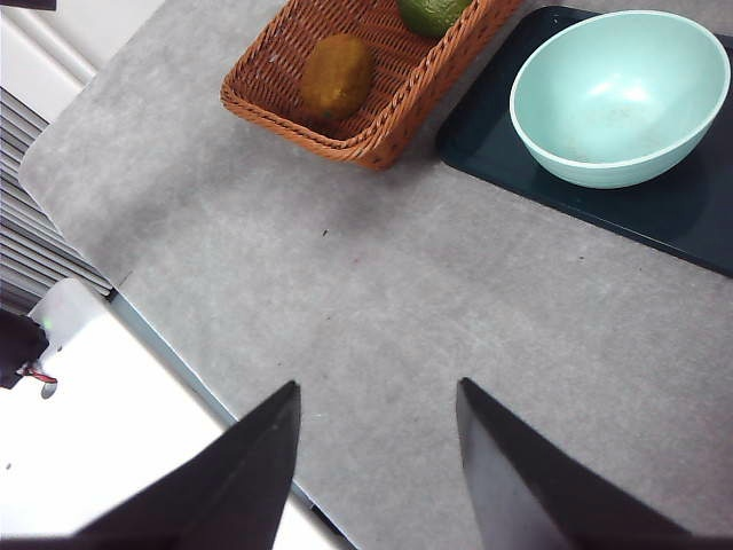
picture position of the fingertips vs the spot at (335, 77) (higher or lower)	lower
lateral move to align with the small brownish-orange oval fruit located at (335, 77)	3cm to the left
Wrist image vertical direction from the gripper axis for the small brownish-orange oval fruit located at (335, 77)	up
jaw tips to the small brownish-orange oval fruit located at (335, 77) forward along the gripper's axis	35cm
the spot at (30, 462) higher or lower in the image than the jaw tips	lower
